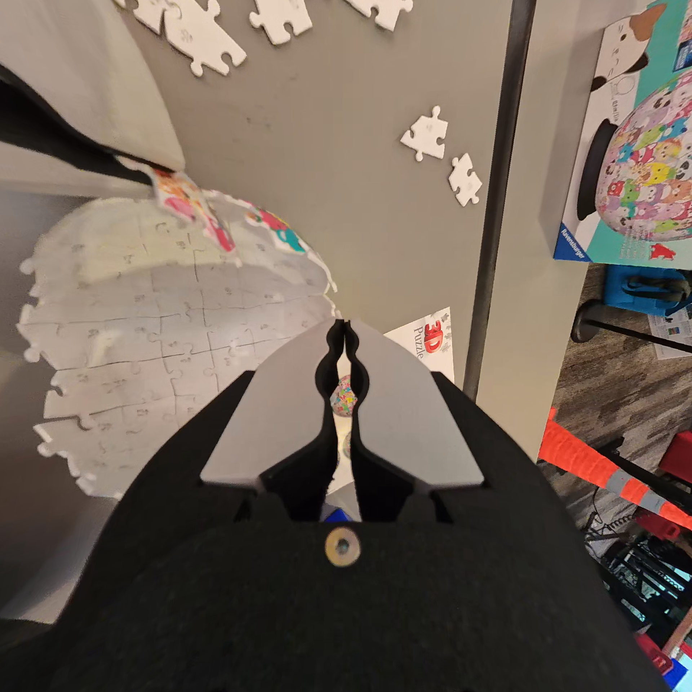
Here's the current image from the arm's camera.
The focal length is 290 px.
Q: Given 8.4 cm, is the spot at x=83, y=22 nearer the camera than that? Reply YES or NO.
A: YES.
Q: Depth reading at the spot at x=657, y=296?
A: About 131.0 cm.
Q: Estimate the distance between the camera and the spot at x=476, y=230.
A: About 26.6 cm.
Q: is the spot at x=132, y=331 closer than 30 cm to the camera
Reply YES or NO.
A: YES.
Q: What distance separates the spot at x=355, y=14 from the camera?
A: About 17.5 cm.
